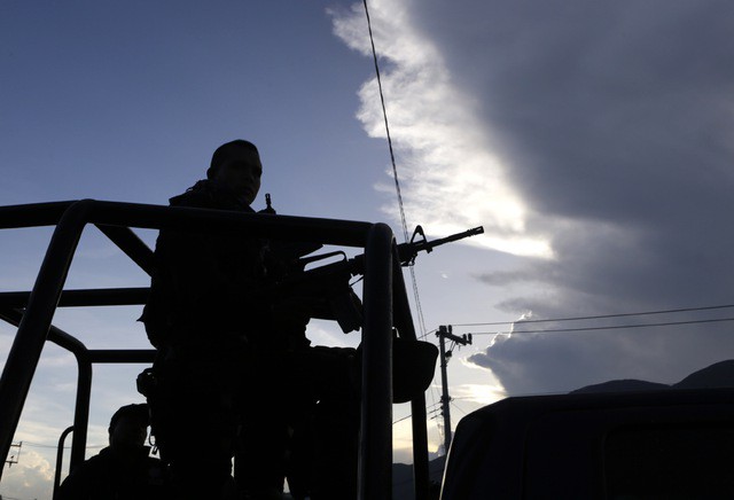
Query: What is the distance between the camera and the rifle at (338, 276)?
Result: 4.19m
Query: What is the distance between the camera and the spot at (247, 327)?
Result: 4.04m
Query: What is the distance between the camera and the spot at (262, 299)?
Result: 3.93m
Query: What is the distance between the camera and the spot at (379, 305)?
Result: 3.23m
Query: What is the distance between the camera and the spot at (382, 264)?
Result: 3.33m
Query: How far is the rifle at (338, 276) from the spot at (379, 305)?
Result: 0.97m
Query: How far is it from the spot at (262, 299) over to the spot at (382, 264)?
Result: 0.78m
